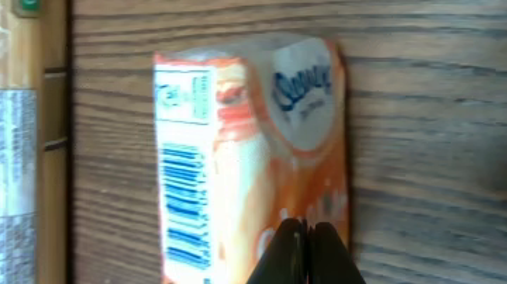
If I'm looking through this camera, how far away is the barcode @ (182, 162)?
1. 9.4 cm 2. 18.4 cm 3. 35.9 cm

1.

